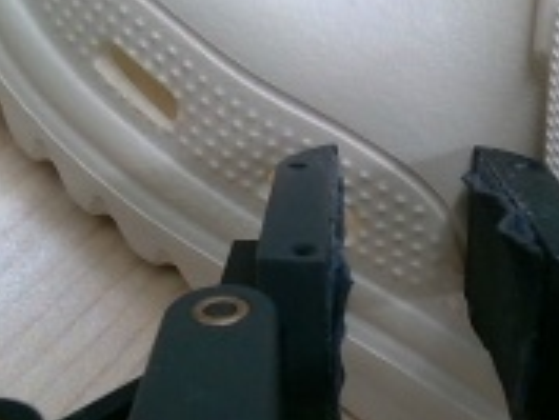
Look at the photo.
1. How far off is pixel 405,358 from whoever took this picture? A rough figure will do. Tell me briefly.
The camera is separated from pixel 405,358 by 12 cm.
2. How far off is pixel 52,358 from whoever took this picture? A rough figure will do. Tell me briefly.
The camera is separated from pixel 52,358 by 13 cm.
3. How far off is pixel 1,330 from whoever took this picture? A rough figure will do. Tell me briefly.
The camera is separated from pixel 1,330 by 13 cm.
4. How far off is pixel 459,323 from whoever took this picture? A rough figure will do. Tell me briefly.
The camera is separated from pixel 459,323 by 11 cm.
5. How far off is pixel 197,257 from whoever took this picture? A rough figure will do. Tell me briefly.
The camera is separated from pixel 197,257 by 13 cm.
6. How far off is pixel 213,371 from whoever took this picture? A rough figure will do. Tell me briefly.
The camera is separated from pixel 213,371 by 6 cm.
